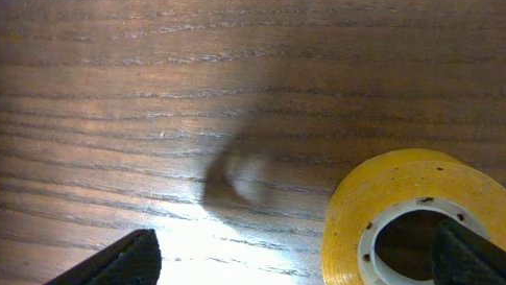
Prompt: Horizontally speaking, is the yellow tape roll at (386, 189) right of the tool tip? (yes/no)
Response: Yes.

